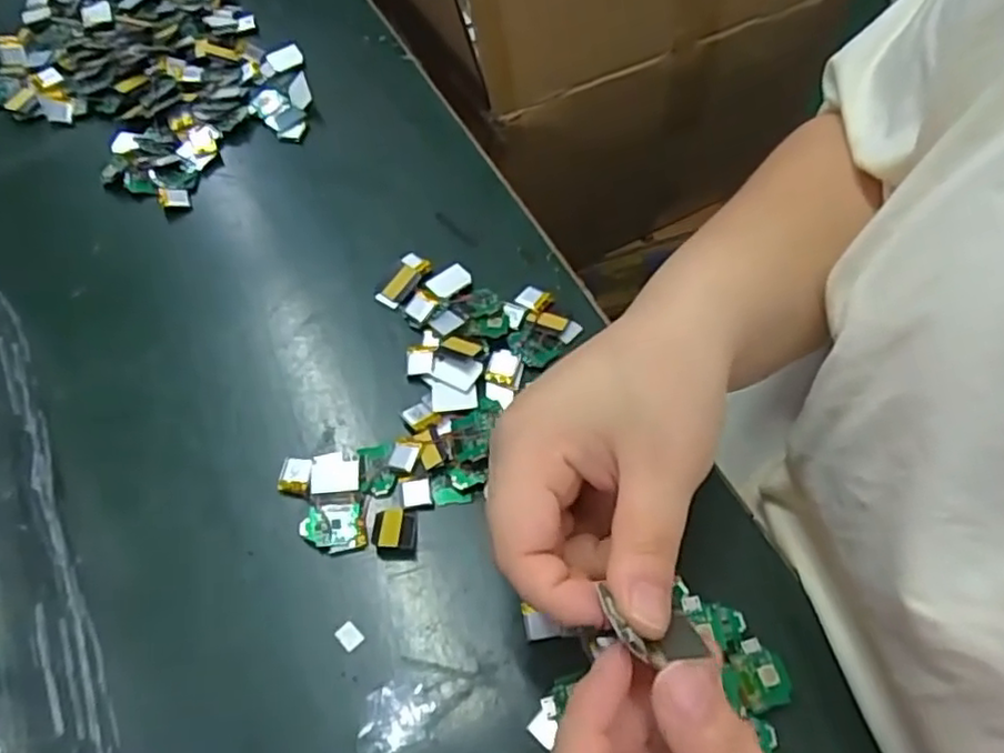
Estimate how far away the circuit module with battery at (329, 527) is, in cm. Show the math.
Edges: (298, 529), (366, 530)
True size ≈ 3.0 cm
Apparent size = sqrt((366 - 298)^2 + (530 - 529)^2) = 68 px
Focal length ≈ 730 px
Distance from the camera = focal length * true size / apparent size = 730 * 3.0 / 68 = 32.2 cm
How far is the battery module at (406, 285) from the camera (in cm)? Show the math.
Edges: (421, 257), (386, 306)
True size ≈ 3.3 cm
Apparent size = sqrt((421 - 386)^2 + (306 - 257)^2) = 60 px
Distance from the camera = focal length * true size / apparent size = 730 * 3.3 / 60 = 40.1 cm
